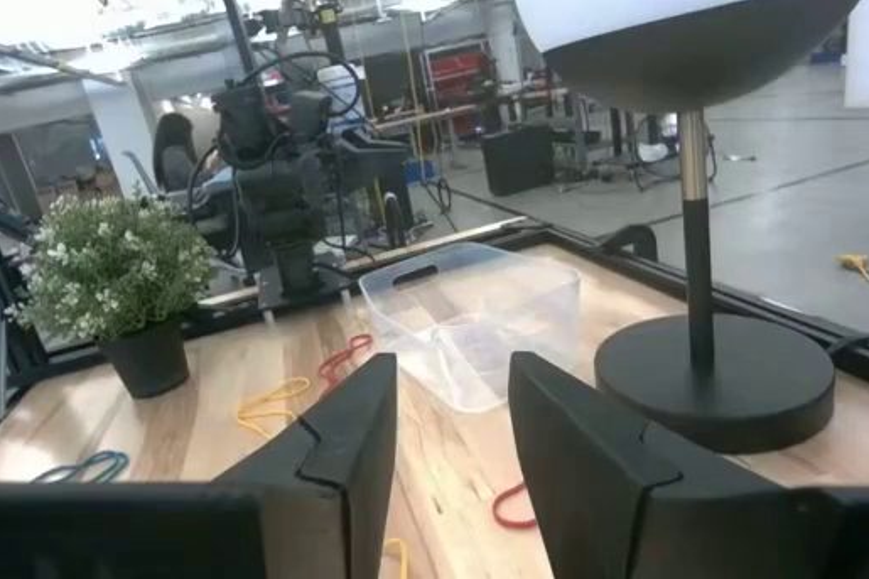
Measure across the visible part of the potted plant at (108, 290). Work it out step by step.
Real size: about 15.4 cm
Endpoints: (23, 272), (186, 308)
Size in the image = sqrt((186 - 23)^2 + (308 - 272)^2) = 167 px
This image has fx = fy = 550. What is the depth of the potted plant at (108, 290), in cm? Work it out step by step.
Distance from the camera = focal length * real size / size in the image = 550 * 15.4 / 167 = 50.7 cm
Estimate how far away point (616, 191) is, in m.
4.289
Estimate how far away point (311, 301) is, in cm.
73.6
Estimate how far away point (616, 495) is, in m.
0.065
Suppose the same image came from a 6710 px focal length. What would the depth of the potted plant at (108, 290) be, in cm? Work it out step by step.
Distance from the camera = focal length * real size / size in the image = 6710 * 15.4 / 167 = 618.8 cm
